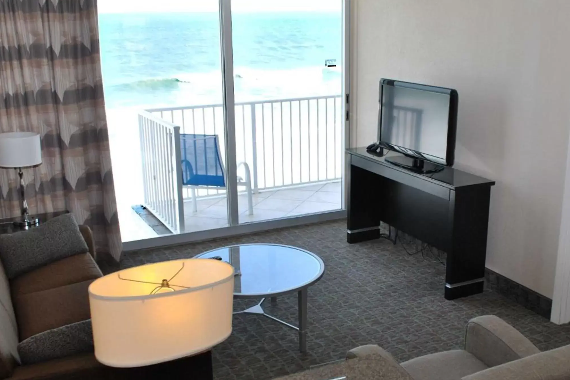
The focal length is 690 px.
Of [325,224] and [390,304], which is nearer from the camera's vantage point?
[390,304]

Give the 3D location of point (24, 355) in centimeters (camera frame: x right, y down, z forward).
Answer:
(-104, 67, 284)

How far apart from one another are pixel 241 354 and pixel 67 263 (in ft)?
4.07

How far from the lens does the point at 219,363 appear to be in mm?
4000

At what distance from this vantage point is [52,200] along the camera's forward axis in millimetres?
5463

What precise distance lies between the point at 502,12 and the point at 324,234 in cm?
249

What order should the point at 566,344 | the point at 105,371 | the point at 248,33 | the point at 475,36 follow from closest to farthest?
the point at 105,371
the point at 566,344
the point at 475,36
the point at 248,33

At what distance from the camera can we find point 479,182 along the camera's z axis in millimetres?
4646

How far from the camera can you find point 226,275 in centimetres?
193

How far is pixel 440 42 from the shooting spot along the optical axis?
17.1 feet

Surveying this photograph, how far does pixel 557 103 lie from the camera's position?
13.8 ft

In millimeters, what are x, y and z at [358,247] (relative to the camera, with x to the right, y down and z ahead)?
(624, 491, 5821)

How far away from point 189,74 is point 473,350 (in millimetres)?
3615

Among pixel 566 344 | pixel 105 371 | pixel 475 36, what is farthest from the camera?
pixel 475 36

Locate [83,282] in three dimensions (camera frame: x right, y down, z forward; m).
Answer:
(-1.17, 0.54, 4.10)

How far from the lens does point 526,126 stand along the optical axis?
4474mm

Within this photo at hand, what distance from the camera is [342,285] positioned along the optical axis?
16.6 feet

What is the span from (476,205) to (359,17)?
91.8 inches

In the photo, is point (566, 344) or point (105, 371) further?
point (566, 344)

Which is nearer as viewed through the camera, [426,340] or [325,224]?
[426,340]

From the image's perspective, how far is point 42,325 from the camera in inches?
143

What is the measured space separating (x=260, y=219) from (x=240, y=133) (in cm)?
80

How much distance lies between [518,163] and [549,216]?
427 millimetres
